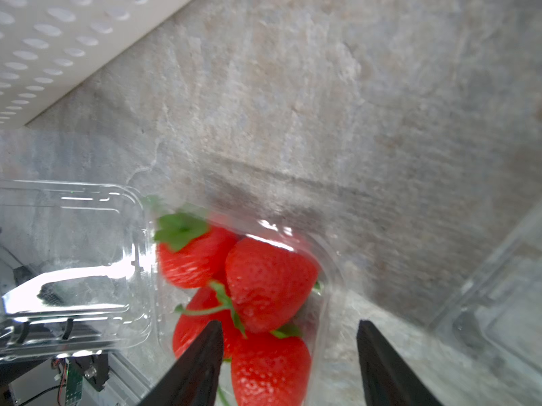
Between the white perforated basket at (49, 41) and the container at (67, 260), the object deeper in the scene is the container.
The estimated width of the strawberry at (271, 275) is 4cm.
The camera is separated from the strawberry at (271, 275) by 10cm.
